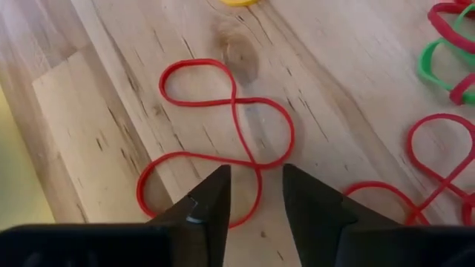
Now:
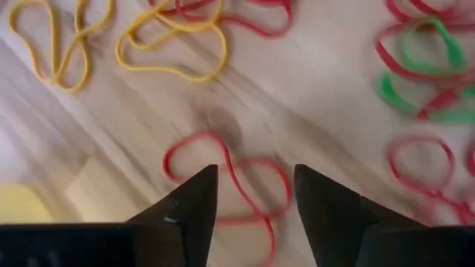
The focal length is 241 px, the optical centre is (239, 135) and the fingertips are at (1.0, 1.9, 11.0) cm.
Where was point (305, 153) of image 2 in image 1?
[321, 107]
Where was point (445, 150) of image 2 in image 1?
[470, 132]
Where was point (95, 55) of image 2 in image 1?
out of view
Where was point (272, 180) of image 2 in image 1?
[277, 128]
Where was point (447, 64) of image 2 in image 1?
out of view
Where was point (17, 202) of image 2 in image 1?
out of view
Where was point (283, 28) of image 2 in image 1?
out of view
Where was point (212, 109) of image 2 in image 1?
[235, 38]
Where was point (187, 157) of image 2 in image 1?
[189, 80]
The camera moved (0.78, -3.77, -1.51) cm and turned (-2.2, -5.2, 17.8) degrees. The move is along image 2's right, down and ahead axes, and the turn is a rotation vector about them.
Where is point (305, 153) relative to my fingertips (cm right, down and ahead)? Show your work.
Same point in image 1: (321, 107)
Lens distortion: small
Corrected for the turn = (321, 107) rotated by (2.2, 5.2, -17.8) degrees = (332, 68)
Disparity in y = 68 - 153 = -85 px
Pixels from centre = 68 - 135 = -67 px
Depth = (focal length * move down - pixels from centre * move ahead) / disparity = (241 * (-3.77) - (-67) * (-1.51)) / (-85) = (-908.57 - 101.17) / (-85) = -1009.74 / (-85) = 11.9 cm
Right of the camera = (x - centre x) * depth / focal length = (305 - 239) * 11.9 / 241 = 3.3 cm
Down from the camera = (y - centre y) * depth / focal length = (153 - 135) * 11.9 / 241 = 0.9 cm
Offset = (right, down, depth) - fingertips = (3.3, 0.9, 11.9) - (1.0, 1.9, 11.0) = (2.3, -1.0, 0.9) cm
If I closed now, would that point be between the fingertips? maybe
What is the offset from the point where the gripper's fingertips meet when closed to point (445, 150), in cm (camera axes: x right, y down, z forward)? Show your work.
Same point in image 1: (470, 132)
Lens distortion: small
Corrected for the turn = (470, 132) rotated by (2.2, 5.2, -17.8) degrees = (503, 40)
Disparity in y = 40 - 150 = -110 px
Pixels from centre = 40 - 135 = -95 px
Depth = (focal length * move down - pixels from centre * move ahead) / disparity = (241 * (-3.77) - (-95) * (-1.51)) / (-110) = (-908.57 - 143.45) / (-110) = -1052.02 / (-110) = 9.6 cm
Right of the camera = (x - centre x) * depth / focal length = (445 - 239) * 9.6 / 241 = 8.2 cm
Down from the camera = (y - centre y) * depth / focal length = (150 - 135) * 9.6 / 241 = 0.6 cm
Offset = (right, down, depth) - fingertips = (8.2, 0.6, 9.6) - (1.0, 1.9, 11.0) = (7.2, -1.3, -1.4) cm
If I closed now, would that point be between the fingertips? no
